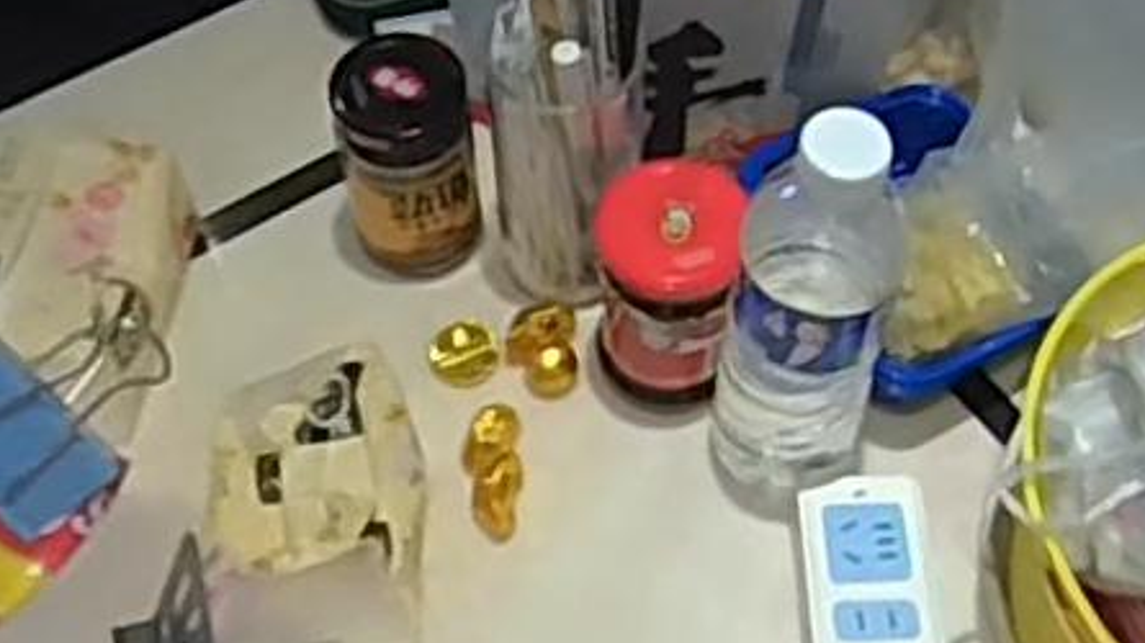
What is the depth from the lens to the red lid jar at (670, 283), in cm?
70.3
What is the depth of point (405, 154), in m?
0.712
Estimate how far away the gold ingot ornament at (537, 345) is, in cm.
74.0
